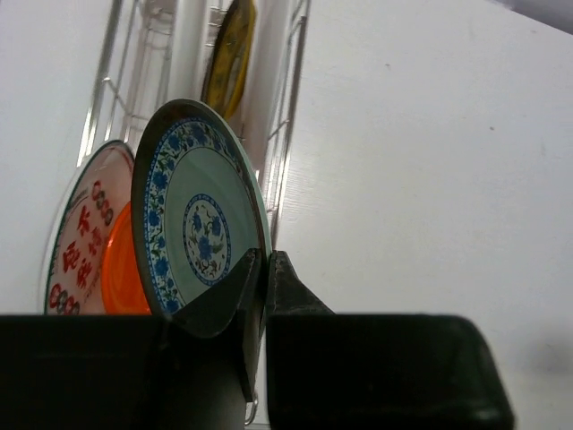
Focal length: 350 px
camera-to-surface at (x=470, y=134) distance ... 56.0 centimeters.
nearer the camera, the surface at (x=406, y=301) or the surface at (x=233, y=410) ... The surface at (x=233, y=410).
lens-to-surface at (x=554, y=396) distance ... 57.0 centimeters.
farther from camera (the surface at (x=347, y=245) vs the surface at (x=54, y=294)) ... The surface at (x=347, y=245).
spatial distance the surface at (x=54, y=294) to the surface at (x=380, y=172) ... 42.6 centimeters.
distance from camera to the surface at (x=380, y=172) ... 51.6 centimeters.
